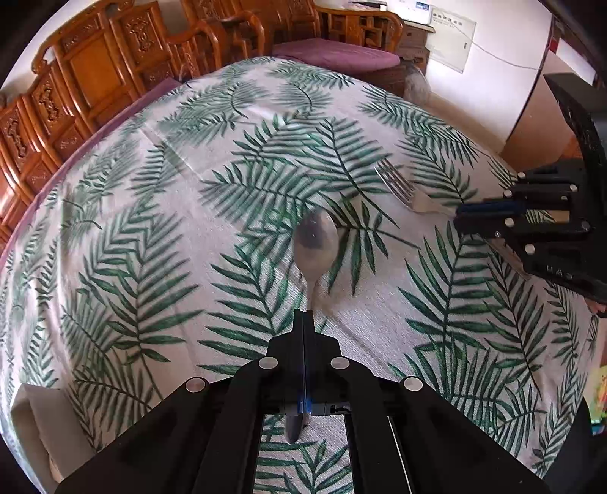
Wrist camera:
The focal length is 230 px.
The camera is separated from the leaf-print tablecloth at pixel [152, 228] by 169 millimetres.
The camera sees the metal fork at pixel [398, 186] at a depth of 178 millimetres.
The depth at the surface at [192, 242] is 161 millimetres.
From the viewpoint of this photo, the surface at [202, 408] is 55 millimetres away.
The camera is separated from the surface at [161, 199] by 183 millimetres.
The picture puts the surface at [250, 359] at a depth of 125 millimetres.
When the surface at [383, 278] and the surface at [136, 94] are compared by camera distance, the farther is the surface at [136, 94].
